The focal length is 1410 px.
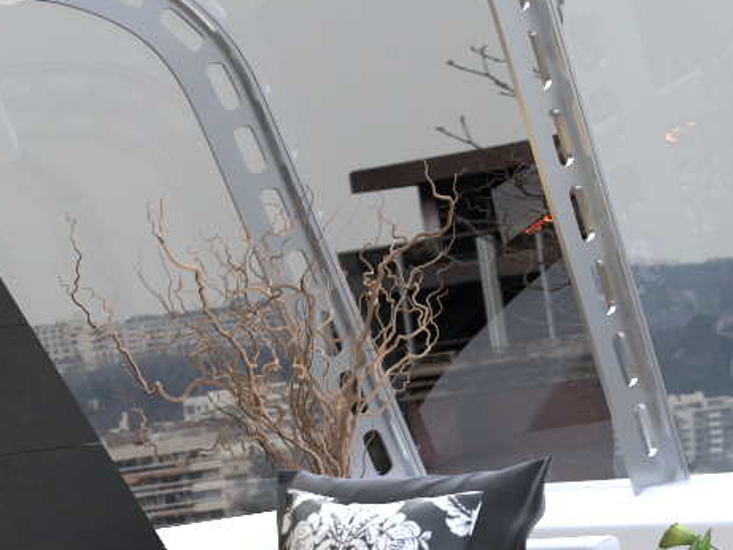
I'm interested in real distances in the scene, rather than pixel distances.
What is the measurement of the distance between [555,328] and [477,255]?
0.45 m

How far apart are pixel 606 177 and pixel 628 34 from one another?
1.81ft

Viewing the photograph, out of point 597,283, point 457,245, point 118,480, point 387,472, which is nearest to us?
point 118,480

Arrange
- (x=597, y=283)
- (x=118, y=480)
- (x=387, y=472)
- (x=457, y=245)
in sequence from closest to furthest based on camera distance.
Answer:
(x=118, y=480), (x=597, y=283), (x=457, y=245), (x=387, y=472)

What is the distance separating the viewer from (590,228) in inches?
213

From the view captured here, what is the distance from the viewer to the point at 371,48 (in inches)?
233

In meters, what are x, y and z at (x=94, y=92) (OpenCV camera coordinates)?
(-1.16, -0.77, 6.10)

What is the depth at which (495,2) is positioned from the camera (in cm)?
513

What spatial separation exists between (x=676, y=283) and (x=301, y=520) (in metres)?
1.92

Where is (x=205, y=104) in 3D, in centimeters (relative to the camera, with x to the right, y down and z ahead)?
(-71, -75, 630)

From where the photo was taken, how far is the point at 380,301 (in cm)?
631

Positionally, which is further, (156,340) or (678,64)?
(156,340)

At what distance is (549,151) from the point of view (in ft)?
17.2

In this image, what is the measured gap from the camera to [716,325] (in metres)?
5.28

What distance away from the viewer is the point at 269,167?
21.0ft

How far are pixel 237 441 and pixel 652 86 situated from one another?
7.76 feet

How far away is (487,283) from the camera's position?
5908mm

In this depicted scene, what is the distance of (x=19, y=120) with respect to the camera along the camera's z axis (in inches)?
234

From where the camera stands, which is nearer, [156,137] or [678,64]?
[678,64]

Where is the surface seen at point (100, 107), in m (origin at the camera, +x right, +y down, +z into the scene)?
(-1.13, -0.71, 6.10)

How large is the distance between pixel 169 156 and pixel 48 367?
5.18 feet

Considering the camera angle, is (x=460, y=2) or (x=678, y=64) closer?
(x=678, y=64)

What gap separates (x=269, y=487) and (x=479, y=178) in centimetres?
166
